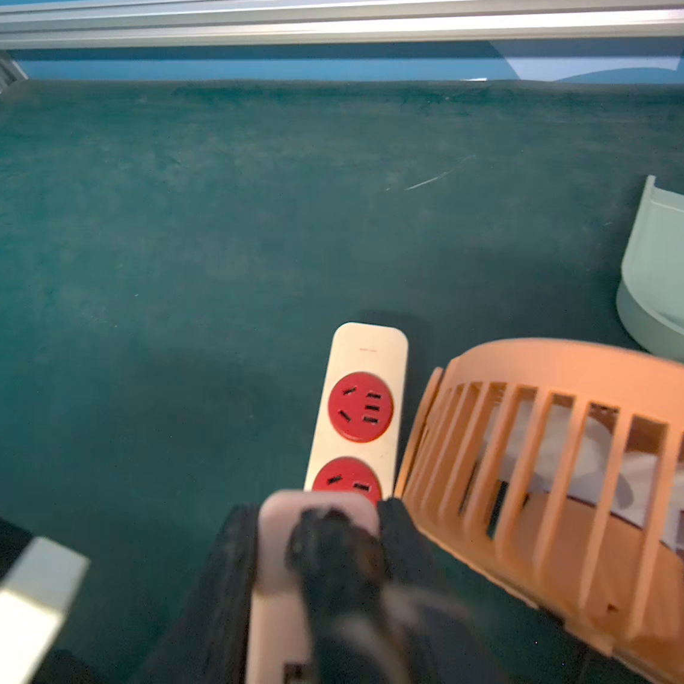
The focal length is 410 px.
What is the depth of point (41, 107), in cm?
52.8
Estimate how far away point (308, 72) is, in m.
0.430
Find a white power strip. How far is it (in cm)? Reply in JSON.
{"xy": [368, 349], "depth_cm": 27.0}
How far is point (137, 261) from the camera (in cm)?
36.5
